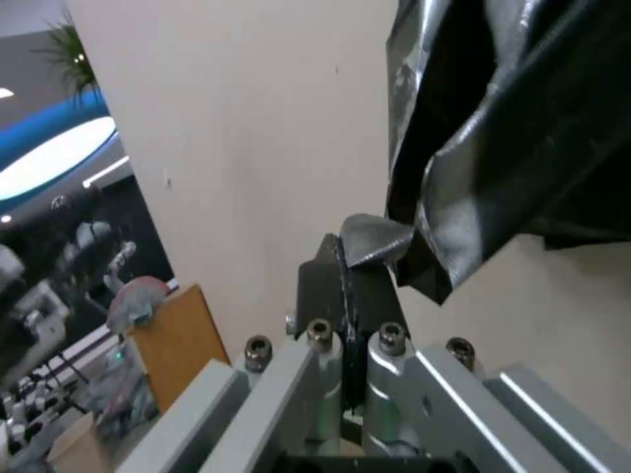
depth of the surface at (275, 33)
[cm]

55.0 centimetres

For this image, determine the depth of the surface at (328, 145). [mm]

548 millimetres

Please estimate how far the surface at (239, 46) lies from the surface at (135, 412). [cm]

166.5 centimetres

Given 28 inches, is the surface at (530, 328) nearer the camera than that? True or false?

true

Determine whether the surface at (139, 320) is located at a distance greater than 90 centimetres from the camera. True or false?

true

